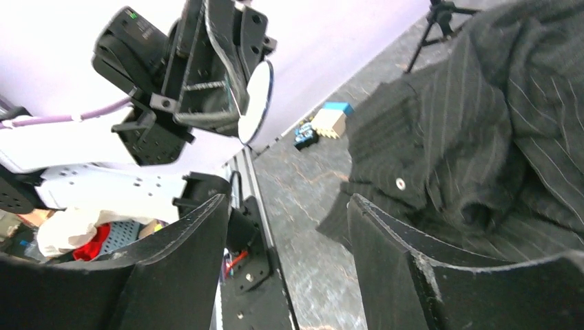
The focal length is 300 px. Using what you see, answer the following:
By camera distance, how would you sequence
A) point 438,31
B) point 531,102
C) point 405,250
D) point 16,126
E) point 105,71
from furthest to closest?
point 438,31 > point 16,126 > point 105,71 > point 531,102 > point 405,250

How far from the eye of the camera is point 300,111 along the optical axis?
756 millimetres

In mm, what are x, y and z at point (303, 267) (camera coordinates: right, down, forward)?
(18, 141, 414)

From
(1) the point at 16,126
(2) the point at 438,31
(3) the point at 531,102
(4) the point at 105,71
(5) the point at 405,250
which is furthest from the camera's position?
(2) the point at 438,31

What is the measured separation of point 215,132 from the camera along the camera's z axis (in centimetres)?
22.8

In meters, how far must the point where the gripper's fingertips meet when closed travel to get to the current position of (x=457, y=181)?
0.171

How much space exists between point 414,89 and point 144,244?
378 mm

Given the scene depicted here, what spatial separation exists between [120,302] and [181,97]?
182mm

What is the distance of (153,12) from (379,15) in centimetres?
48.7

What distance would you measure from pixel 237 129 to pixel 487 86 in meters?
0.197

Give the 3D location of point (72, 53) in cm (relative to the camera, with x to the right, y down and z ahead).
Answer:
(-43.0, -22.2, 58.2)

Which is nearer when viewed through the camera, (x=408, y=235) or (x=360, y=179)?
(x=408, y=235)

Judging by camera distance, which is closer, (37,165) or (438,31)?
(37,165)

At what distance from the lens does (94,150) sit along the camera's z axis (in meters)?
0.350

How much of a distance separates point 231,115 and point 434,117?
0.591 ft

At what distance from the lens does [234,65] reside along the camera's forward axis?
0.184 meters

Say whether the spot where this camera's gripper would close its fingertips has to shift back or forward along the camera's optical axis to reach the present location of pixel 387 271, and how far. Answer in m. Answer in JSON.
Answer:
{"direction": "back", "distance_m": 0.060}

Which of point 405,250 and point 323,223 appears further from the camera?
point 323,223

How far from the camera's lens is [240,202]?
0.606m

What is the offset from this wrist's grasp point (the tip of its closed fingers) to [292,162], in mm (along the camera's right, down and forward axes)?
(5, -24, 448)

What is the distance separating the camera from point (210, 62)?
0.729ft

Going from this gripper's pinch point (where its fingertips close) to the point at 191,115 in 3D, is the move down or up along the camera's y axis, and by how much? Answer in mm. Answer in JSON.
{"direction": "up", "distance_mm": 51}

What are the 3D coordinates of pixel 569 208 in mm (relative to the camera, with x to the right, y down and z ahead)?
(202, 31, 213)

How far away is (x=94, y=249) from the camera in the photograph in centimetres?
67.8

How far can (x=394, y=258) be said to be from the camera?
0.084m

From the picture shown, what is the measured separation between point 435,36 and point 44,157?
2.090 ft

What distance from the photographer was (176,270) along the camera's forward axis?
8.2cm
